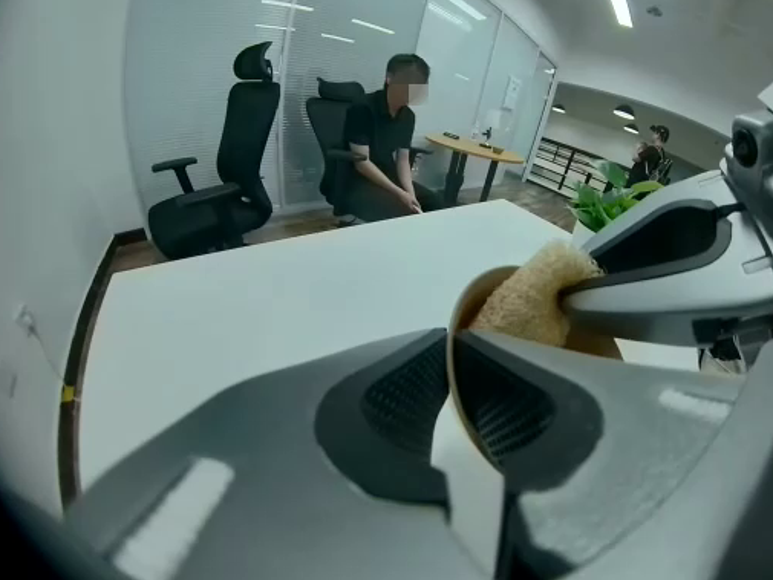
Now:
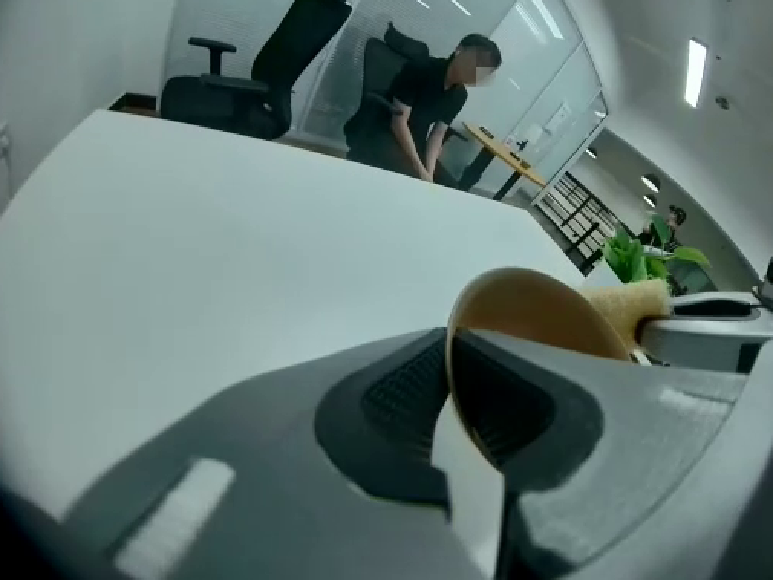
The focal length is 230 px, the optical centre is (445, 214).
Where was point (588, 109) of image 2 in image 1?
[536, 71]
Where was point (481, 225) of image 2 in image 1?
[457, 235]
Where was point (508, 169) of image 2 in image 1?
[484, 160]
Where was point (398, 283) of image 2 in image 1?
[389, 318]
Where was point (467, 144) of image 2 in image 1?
[436, 155]
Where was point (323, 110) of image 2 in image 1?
[297, 178]
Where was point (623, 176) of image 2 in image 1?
[597, 118]
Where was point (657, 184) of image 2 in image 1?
[631, 112]
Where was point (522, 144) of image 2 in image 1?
[487, 132]
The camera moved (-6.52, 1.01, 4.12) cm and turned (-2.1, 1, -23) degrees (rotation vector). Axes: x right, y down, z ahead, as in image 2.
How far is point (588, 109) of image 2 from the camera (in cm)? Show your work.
Same point in image 1: (536, 71)
Lens distortion: too large to triangulate
Estimated depth ~ 299.3 cm
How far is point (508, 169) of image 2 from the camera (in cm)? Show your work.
Same point in image 1: (484, 160)
Lens distortion: small
Without the rotation = (484, 160) rotated by (2.1, -1, 23) degrees = (500, 170)
Parallax in x = 500 - 508 = -8 px, too small to triangulate
Estimated depth ~ 307.4 cm
